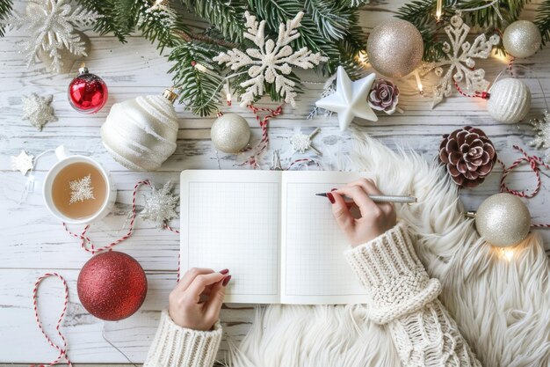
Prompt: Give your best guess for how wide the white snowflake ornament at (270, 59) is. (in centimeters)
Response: 15.2 cm.

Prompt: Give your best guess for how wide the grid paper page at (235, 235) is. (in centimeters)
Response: 15.7 cm.

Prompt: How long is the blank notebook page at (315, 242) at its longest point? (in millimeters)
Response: 196 mm.

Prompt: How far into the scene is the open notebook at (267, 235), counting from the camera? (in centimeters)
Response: 106.3 cm.

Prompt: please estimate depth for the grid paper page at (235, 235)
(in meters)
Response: 1.063 m.

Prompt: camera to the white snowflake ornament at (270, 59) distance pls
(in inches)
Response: 40.6 in.

